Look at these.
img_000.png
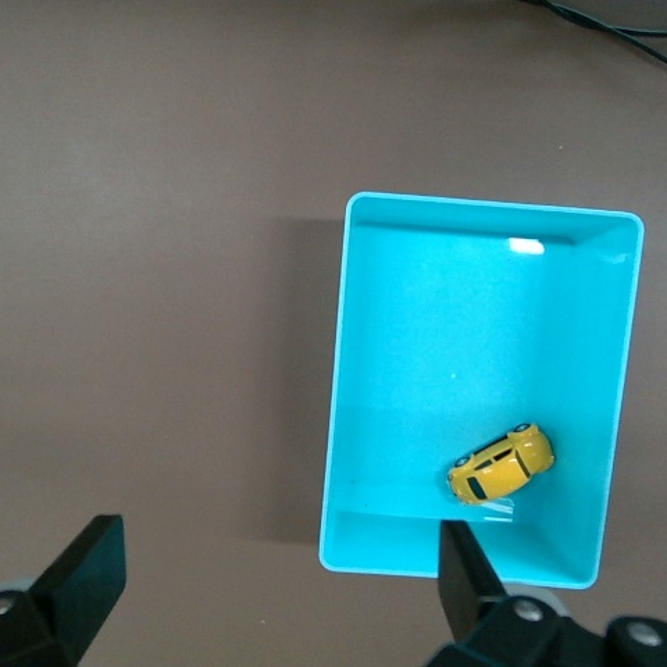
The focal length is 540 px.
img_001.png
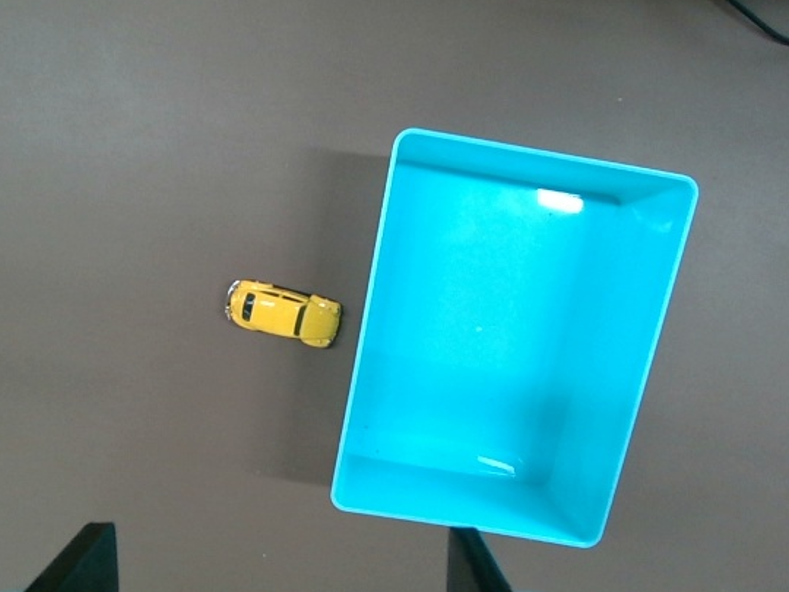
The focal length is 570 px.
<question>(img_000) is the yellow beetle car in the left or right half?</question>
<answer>right</answer>
